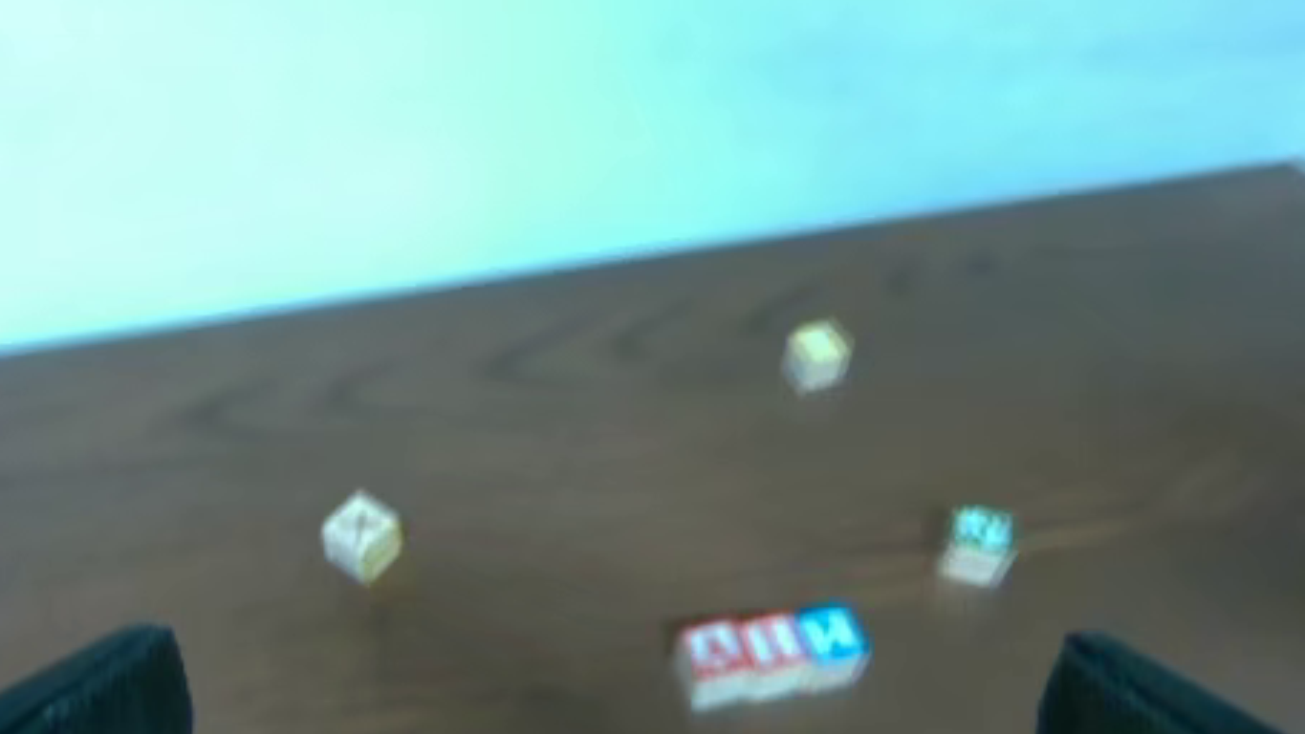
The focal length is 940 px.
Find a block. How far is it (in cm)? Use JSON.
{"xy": [359, 531], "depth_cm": 50.5}
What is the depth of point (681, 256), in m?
0.758
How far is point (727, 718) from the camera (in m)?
0.473
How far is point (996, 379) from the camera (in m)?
0.672
